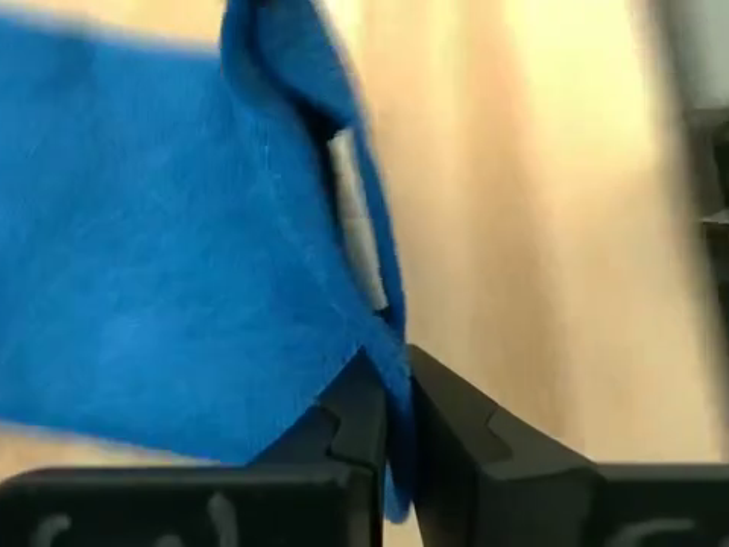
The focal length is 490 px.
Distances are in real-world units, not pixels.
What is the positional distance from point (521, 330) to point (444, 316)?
3.0 cm

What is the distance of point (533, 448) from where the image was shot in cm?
6.2

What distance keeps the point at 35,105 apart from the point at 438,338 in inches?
6.52

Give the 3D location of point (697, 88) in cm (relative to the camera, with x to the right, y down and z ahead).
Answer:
(15.4, -8.5, 23.3)

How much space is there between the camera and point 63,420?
5.76 inches

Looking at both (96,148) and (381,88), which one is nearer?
(96,148)

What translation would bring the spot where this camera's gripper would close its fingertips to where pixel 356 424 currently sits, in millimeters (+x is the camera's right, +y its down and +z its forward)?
(-7, 1, -42)

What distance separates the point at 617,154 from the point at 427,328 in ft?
0.386

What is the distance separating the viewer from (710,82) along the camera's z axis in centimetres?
23.5

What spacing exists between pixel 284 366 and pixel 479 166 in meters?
0.111

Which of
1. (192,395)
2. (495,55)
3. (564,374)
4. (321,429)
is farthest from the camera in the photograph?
(495,55)

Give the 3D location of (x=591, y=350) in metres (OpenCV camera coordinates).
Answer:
(0.086, 0.029, 0.188)

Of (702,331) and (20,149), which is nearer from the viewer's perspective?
(20,149)

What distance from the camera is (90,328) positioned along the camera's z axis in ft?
0.507

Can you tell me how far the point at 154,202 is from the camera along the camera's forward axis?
0.545 ft

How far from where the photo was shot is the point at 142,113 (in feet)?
0.570

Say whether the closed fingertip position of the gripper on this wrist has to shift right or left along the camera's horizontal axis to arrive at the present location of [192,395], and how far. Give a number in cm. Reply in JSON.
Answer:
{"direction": "left", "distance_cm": 6.1}

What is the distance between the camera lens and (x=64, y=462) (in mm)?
145

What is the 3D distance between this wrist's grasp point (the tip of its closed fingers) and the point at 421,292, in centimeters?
7.5

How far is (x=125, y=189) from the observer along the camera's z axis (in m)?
0.166

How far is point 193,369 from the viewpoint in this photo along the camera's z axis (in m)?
0.157

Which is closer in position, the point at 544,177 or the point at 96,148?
the point at 96,148

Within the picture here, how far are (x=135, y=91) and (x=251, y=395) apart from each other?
0.384ft

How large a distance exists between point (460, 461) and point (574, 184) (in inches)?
6.84

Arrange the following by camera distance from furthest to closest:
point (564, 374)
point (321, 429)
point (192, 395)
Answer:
point (564, 374), point (192, 395), point (321, 429)

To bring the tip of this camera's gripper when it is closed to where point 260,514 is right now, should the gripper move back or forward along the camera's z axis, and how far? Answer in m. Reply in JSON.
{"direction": "back", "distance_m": 0.075}

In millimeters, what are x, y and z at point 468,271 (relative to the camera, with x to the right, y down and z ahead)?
(39, -1, 187)
